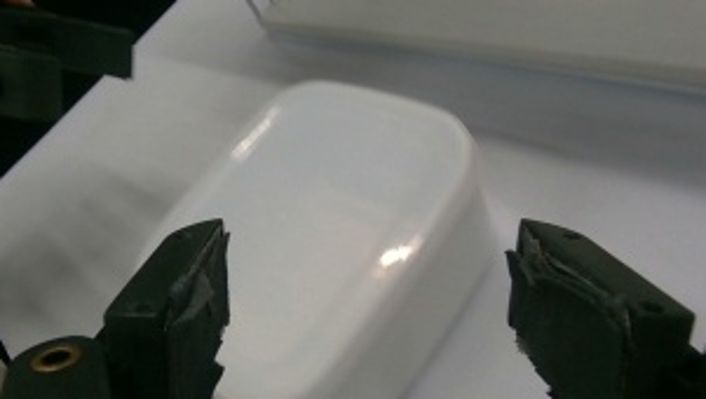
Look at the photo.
1. What's the camera depth reading for the container at [336, 238] in inches? Number only.
6.8
2. Checking: how far is the surface at [26, 310] from my camera right now in inches? Number only.
12.8
3. Work out how far the surface at [158, 313] is from the camera's viewpoint. Use inches. Number only.
2.7
4. dist the container at [336, 238] to the surface at [158, 313] in inches? Number only.
4.2
5. The surface at [263, 313] and the surface at [212, 144]: distance in inches? Number only.
8.3
